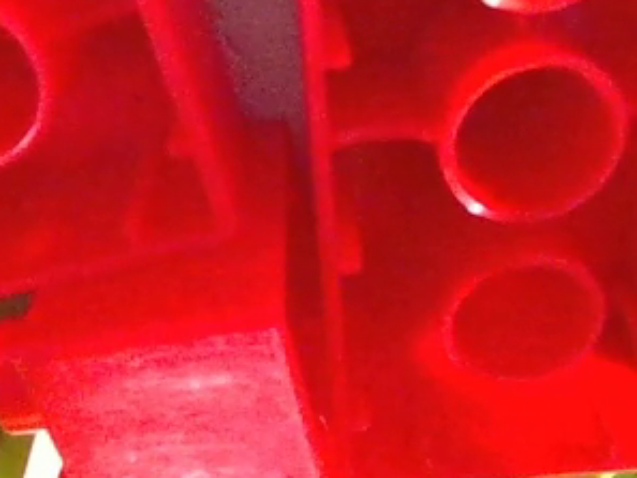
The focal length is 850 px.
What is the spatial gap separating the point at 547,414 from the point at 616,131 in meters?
0.028

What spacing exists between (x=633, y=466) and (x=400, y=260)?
2.7 centimetres

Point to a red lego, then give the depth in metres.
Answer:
(211,451), 0.061 metres

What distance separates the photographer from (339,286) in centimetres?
6.6

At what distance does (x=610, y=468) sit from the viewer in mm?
75

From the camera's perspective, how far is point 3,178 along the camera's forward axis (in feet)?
0.228

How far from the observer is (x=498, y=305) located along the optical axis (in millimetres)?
74

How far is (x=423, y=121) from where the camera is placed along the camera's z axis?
62 mm

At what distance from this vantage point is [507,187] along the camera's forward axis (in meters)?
0.064

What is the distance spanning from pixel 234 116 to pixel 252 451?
2.9 cm

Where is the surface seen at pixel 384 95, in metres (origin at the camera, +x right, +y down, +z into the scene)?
(0.005, -0.011, 0.066)

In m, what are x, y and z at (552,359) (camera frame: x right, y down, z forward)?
(0.019, 0.010, 0.072)

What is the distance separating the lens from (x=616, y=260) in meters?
0.076

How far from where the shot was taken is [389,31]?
0.072 m
